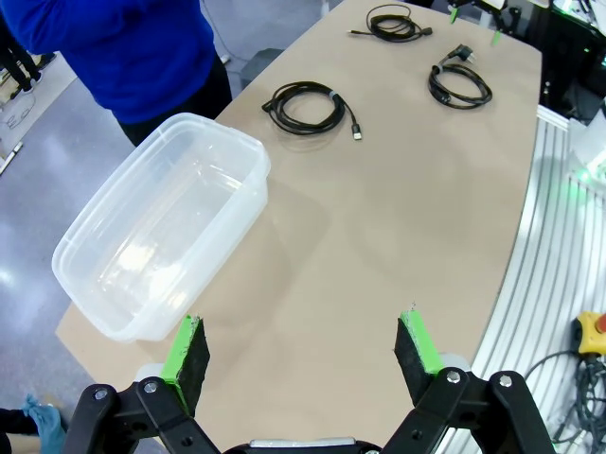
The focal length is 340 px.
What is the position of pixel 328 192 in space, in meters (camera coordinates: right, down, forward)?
(0.041, -0.065, 0.551)

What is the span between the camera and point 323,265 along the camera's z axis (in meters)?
0.495

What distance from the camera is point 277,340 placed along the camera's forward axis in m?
0.452

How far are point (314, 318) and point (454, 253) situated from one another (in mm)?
229

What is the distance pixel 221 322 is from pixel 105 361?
211 millimetres

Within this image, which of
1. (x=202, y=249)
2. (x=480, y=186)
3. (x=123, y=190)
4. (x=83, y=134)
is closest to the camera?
(x=202, y=249)

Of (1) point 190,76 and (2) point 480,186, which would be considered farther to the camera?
(1) point 190,76

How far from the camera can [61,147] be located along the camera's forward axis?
6.860 feet

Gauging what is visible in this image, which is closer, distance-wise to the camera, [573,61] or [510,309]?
[510,309]

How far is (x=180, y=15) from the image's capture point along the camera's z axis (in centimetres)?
56.8

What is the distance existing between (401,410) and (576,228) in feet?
1.995

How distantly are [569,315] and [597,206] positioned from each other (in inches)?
12.62

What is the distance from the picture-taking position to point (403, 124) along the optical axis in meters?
0.604

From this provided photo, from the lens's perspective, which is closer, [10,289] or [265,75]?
[265,75]

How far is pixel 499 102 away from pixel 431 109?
6.70 inches

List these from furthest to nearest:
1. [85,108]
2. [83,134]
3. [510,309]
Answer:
1. [85,108]
2. [83,134]
3. [510,309]

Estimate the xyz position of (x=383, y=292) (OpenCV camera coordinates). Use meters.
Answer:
(0.114, 0.084, 0.467)

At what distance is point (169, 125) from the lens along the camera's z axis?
1.673 feet

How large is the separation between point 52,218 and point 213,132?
194.3 centimetres

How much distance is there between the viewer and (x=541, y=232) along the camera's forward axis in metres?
0.627

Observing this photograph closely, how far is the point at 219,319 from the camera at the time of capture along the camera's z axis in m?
0.474

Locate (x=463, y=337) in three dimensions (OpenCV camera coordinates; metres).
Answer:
(0.222, 0.144, 0.424)

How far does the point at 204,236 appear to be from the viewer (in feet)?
1.332
